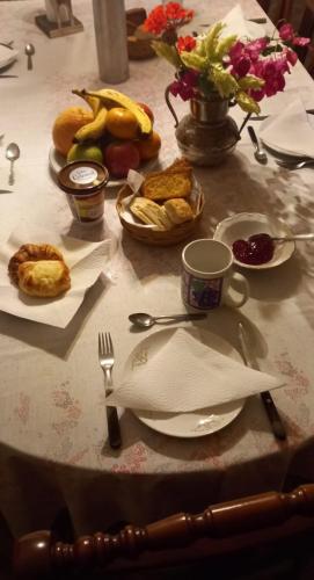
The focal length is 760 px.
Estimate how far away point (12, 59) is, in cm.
198.6
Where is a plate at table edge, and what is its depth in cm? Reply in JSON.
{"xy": [197, 417], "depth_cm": 111.3}
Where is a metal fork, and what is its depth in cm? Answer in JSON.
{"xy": [108, 374], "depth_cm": 117.3}
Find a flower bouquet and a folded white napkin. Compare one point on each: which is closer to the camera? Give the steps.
Flower bouquet: pixel (218, 78), depth ≈ 135.2 cm
Folded white napkin: pixel (185, 377), depth ≈ 114.4 cm
Comparison: 114.4 < 135.2
Answer: folded white napkin
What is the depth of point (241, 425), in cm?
111.3
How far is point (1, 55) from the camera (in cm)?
199.0
